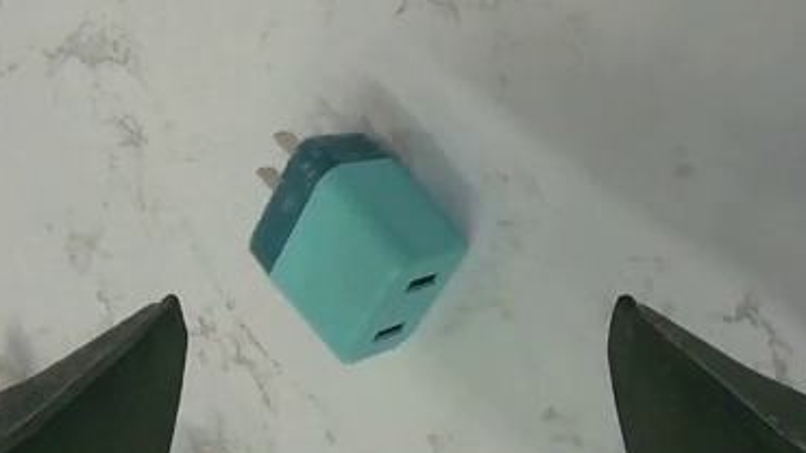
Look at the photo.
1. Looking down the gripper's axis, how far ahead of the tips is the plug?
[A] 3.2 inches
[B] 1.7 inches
B
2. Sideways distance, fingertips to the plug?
Left by 0.4 inches.
